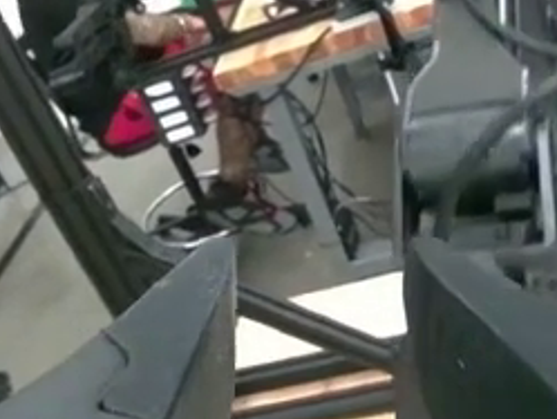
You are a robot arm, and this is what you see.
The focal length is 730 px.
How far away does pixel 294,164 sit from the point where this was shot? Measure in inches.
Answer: Around 70.3 in.
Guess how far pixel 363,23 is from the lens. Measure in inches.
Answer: Roughly 59.9 in from the viewpoint.
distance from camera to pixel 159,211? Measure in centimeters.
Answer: Its depth is about 265.6 cm.
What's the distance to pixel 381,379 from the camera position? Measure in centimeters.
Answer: I'd say 68.3 cm.
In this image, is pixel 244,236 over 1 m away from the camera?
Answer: yes
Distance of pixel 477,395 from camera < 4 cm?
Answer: no
